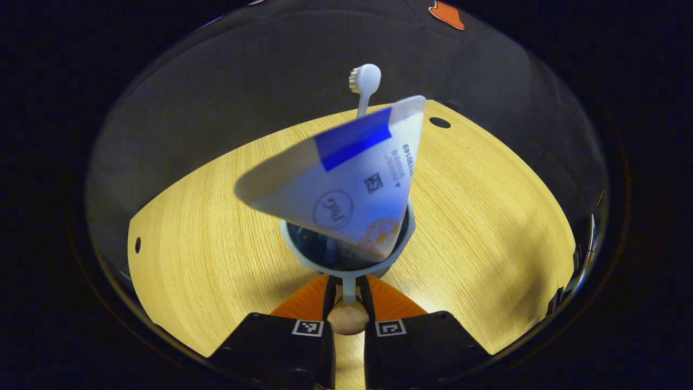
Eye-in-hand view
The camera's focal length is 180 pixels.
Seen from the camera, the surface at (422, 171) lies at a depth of 31.3 centimetres.
